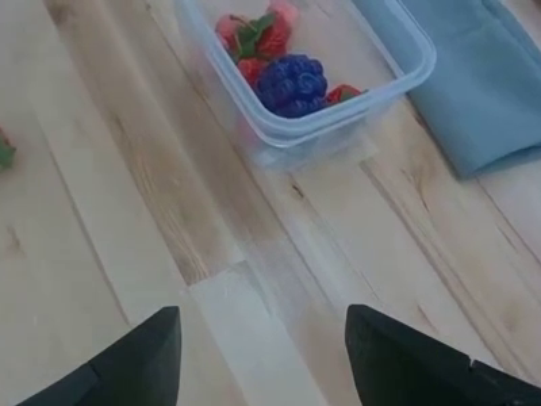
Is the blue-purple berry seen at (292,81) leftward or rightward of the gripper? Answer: right
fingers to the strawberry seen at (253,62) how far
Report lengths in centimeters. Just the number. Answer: 25.6
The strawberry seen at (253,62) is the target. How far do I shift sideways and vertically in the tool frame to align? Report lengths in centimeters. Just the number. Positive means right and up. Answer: [1.0, 6.8]
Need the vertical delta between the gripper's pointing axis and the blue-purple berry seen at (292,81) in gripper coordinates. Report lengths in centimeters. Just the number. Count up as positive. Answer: 5.5
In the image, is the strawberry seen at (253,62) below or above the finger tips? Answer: above
